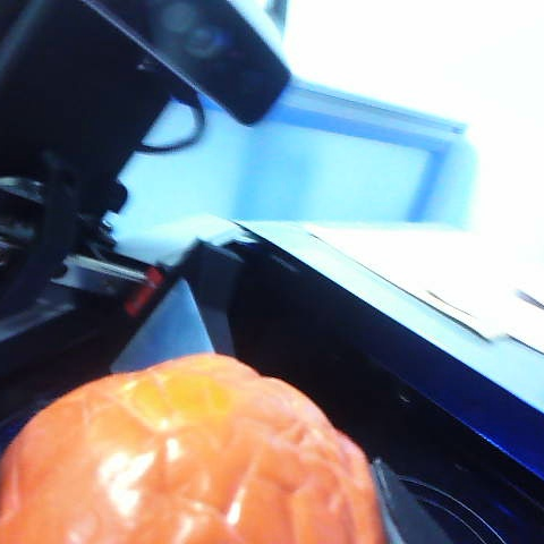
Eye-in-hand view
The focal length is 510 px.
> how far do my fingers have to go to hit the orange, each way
3 mm to the right, 21 mm up, 12 mm back
